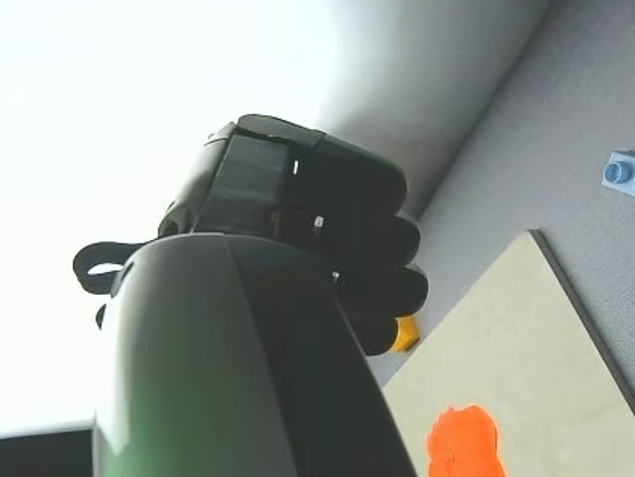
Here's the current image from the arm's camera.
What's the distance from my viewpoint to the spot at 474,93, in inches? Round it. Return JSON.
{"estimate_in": 13}

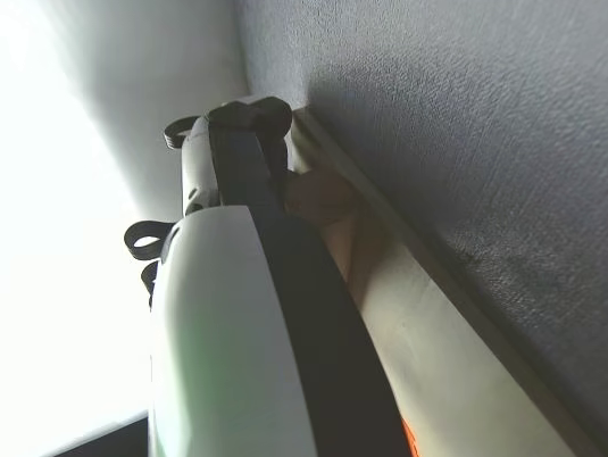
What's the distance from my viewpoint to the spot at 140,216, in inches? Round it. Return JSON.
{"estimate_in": 12}

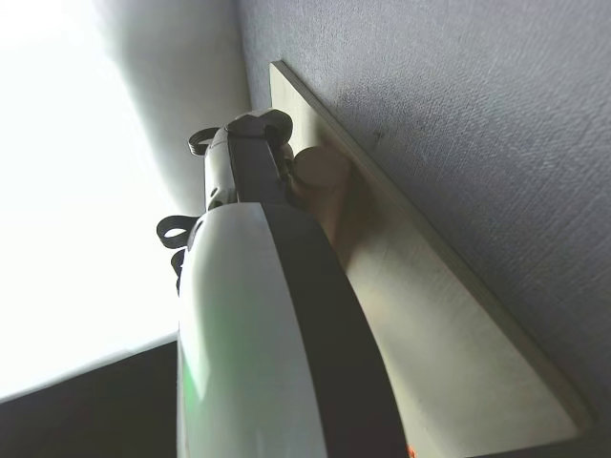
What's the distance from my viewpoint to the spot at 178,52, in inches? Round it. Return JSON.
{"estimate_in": 9}

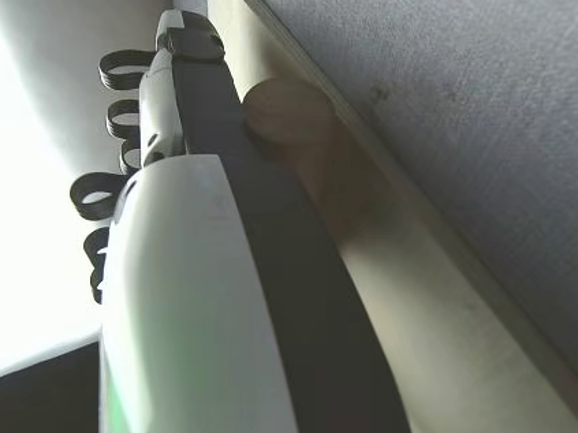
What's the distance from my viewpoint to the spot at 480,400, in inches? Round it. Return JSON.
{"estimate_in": 4}

